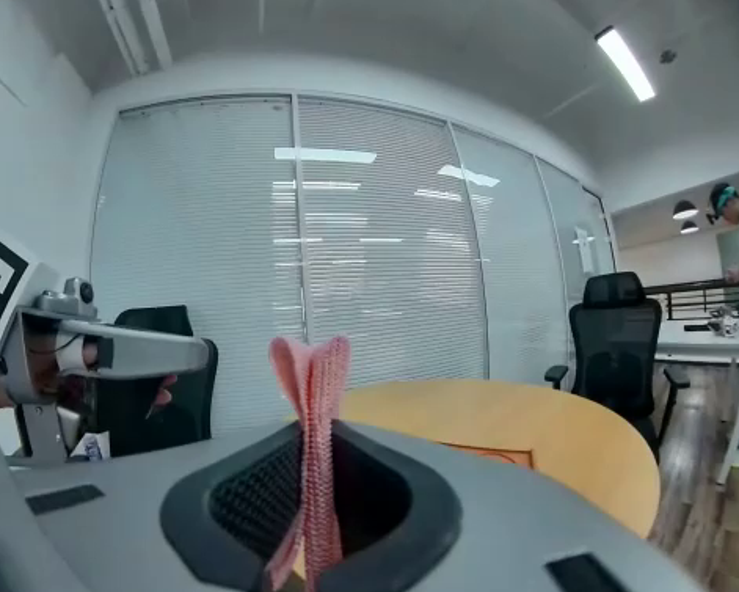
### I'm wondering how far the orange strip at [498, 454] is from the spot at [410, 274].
I'd say 1.04 meters.

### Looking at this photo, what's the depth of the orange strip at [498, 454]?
The camera is 0.36 meters from the orange strip at [498, 454].

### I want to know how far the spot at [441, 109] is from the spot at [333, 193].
About 1.28 meters, straight-line.

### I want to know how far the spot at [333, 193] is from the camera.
About 1.21 meters.

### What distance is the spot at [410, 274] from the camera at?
1.32 meters.

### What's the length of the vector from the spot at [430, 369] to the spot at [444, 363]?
Close to 0.10 meters.

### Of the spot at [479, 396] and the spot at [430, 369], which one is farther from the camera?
I'd go with the spot at [430, 369].

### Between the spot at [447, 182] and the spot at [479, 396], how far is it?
approx 1.32 meters

